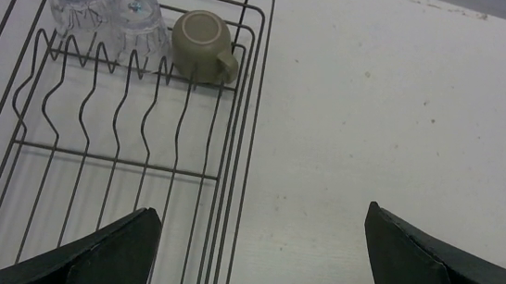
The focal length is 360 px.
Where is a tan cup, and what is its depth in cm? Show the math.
Position in the image: (201, 38)
Edges: (205, 11), (205, 82)
Size in pixels = 82 - 11 = 71 px
Real size: about 7.4 cm
Depth = focal length * real size / size in pixels = 360 * 7.4 / 71 = 37.5 cm
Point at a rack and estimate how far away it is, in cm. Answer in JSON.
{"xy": [92, 140], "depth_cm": 39.0}
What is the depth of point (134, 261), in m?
0.13
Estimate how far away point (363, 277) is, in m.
0.41
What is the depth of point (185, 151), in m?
0.41
